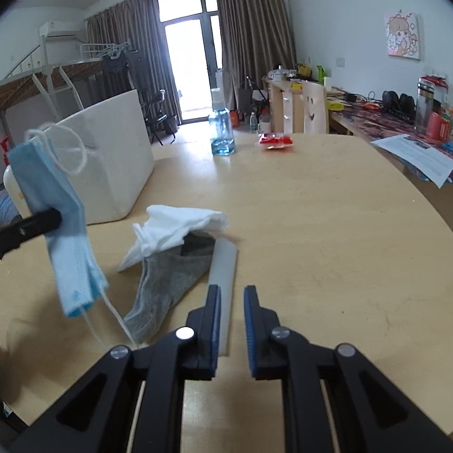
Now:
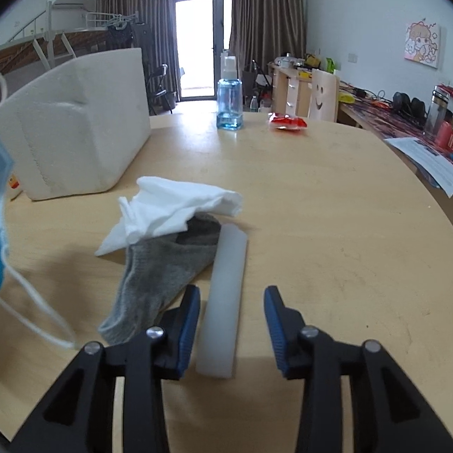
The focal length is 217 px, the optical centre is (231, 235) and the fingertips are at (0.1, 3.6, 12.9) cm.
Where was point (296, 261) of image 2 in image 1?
[280, 265]
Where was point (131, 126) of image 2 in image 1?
[136, 162]
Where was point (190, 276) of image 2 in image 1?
[192, 280]
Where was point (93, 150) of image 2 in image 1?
[107, 186]
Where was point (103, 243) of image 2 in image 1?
[123, 261]
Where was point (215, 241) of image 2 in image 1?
[211, 252]
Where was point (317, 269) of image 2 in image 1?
[299, 271]
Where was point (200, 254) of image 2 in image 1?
[199, 263]
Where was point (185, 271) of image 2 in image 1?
[188, 276]
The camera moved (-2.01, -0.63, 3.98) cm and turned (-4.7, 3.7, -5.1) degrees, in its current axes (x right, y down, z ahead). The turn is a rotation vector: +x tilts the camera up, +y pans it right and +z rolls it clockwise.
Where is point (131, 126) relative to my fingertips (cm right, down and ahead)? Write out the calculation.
Same point in image 1: (136, 162)
Lens distortion: too large to triangulate
Estimated depth ~ 24.4 cm
Right of the camera ~ -13.5 cm
Down from the camera ~ -14.9 cm
From the fingertips = (right, down, depth) - fingertips = (-13.5, -14.9, 24.4) - (0.1, 3.6, 12.9) = (-13.6, -18.5, 11.5) cm
Is that point where the fingertips would close? no
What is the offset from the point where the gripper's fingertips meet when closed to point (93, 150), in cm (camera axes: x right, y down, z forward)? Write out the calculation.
Same point in image 1: (107, 186)
Lens distortion: too large to triangulate
Estimated depth ~ 17.5 cm
Right of the camera ~ -14.0 cm
Down from the camera ~ -8.7 cm
From the fingertips = (right, down, depth) - fingertips = (-14.0, -8.7, 17.5) - (0.1, 3.6, 12.9) = (-14.1, -12.3, 4.6) cm
Is that point where the fingertips would close? no
